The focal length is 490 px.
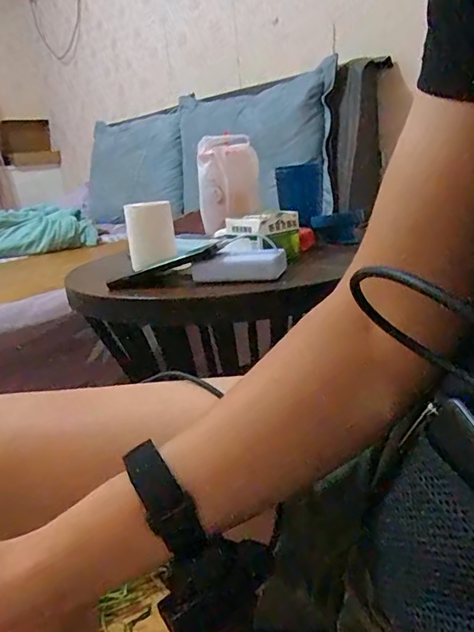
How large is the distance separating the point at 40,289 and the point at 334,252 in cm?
147.7

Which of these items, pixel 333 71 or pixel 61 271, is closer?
pixel 333 71

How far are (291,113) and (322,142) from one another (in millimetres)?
155

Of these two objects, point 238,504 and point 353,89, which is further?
point 353,89

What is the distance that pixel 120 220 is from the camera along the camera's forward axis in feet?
8.461

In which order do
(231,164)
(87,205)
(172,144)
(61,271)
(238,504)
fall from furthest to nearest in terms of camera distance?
(87,205) → (172,144) → (61,271) → (231,164) → (238,504)

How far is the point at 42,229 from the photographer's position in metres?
1.979

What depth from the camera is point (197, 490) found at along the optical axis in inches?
12.34

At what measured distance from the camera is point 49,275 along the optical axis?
6.503 ft

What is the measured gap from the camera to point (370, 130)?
66.20 inches

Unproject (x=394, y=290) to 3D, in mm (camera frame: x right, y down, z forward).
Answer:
(99, -16, 308)

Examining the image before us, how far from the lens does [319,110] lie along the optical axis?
1.696 meters

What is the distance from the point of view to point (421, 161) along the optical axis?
27.3cm

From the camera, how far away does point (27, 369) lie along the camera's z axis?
108.1 cm

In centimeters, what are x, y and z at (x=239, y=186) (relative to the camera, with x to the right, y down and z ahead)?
(0.5, -25.1, 95.0)

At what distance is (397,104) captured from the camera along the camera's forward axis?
1.676 m

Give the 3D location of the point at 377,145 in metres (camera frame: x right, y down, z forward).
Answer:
(0.490, -0.595, 1.699)

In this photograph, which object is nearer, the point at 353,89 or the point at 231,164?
the point at 231,164

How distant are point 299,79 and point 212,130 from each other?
17.26 inches

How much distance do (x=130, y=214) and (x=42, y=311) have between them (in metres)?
0.483

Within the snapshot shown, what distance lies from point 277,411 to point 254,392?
0.020m

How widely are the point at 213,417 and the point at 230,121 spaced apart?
6.234ft

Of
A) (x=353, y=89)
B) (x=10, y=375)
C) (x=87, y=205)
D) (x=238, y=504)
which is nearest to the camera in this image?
(x=238, y=504)
